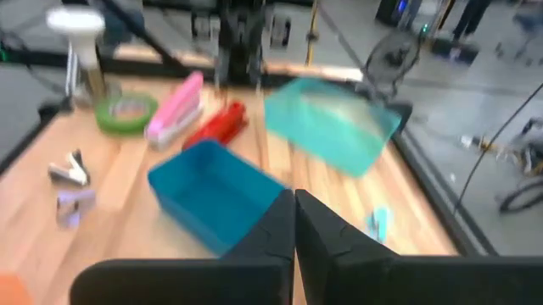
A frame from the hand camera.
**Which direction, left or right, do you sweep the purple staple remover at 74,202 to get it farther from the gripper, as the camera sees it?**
left

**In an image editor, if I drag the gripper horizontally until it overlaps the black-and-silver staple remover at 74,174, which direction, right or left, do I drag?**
left

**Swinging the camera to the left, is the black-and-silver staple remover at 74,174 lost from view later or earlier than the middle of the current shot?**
later

